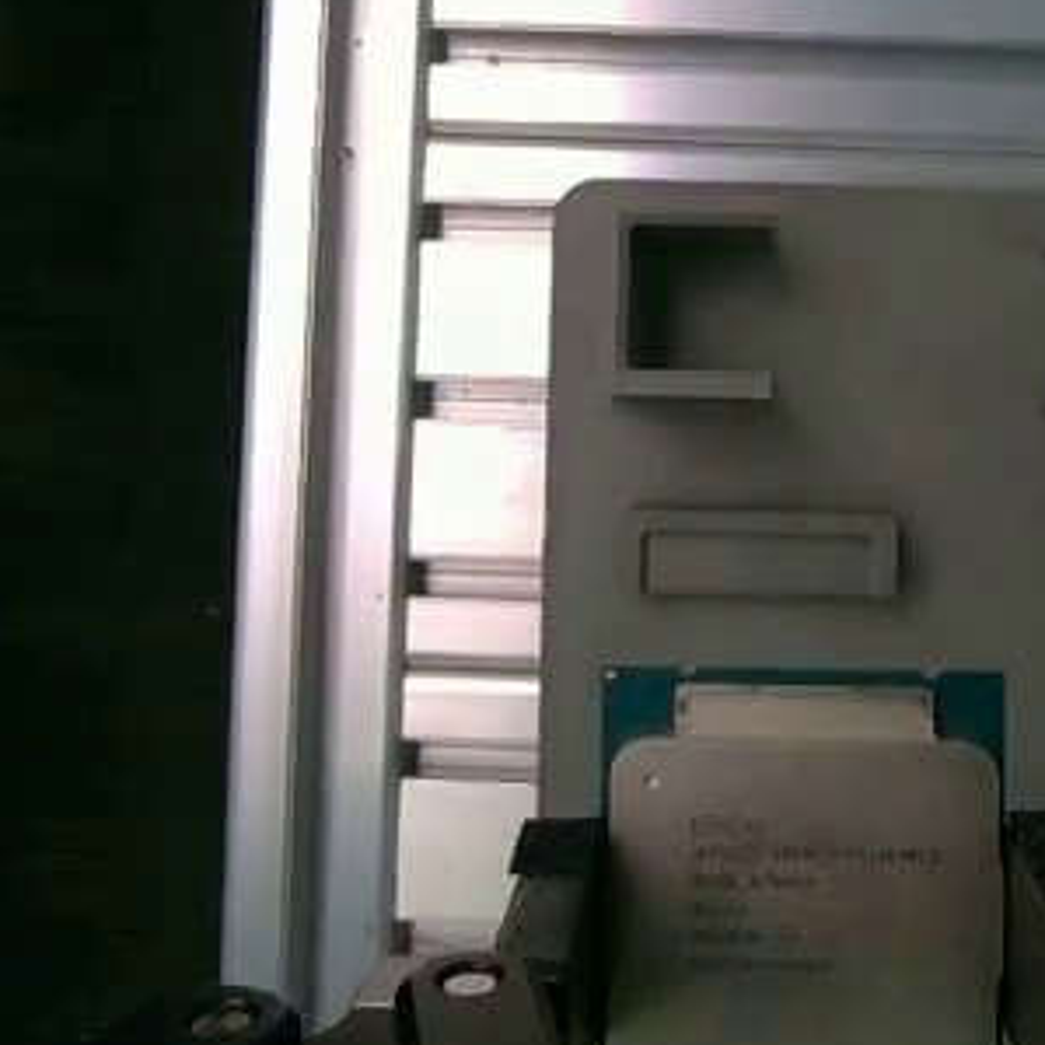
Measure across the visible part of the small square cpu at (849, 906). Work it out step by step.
True span ≈ 4.2 cm
Edge pixels: (613, 906), (1001, 906)
Apparent span = 1001 - 613 = 388 px
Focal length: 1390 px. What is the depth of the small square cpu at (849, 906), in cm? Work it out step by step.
Distance = focal length * true span / apparent span = 1390 * 4.2 / 388 = 15.0 cm
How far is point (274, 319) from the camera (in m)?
0.311
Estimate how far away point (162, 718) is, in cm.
113.7
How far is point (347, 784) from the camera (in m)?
0.308
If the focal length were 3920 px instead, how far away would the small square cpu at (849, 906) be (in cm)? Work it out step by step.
Distance = focal length * true span / apparent span = 3920 * 4.2 / 388 = 42.4 cm
